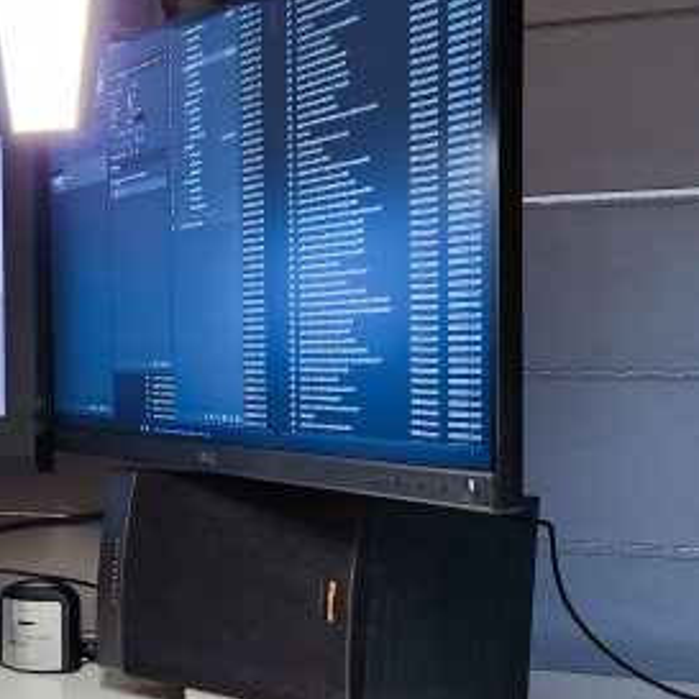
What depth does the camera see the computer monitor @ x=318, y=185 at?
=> 82.5 centimeters
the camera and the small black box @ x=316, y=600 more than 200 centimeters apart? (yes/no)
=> no
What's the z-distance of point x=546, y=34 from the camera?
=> 104.9 centimeters
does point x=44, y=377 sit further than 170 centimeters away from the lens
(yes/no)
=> no
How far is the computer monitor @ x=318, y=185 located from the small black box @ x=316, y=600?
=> 21.8 centimeters
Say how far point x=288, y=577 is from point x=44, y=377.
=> 28.3 centimeters
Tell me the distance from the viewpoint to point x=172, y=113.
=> 94.7 centimeters
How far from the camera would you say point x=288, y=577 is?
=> 87.3 centimeters
